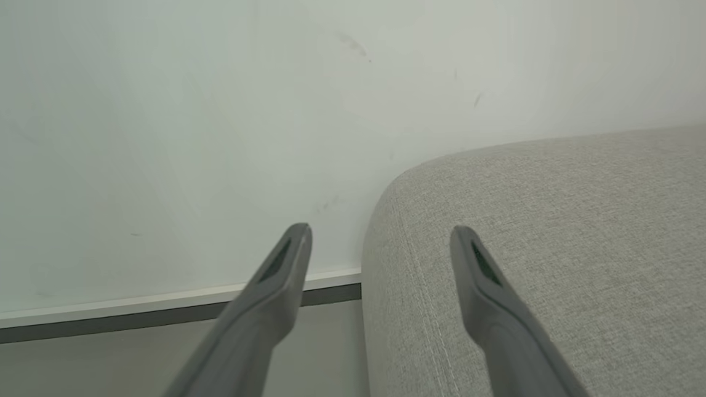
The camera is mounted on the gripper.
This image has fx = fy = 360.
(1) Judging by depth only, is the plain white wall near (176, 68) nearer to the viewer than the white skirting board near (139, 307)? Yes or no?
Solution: Yes
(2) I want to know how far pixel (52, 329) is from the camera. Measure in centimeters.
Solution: Depth: 62.9 centimeters.
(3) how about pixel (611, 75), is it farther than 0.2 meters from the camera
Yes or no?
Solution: Yes
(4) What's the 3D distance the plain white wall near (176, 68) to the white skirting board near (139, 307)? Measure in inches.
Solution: Approximately 16.0 inches.
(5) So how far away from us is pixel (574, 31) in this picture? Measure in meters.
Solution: 0.430 meters, roughly.
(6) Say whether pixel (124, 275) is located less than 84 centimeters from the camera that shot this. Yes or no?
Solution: Yes
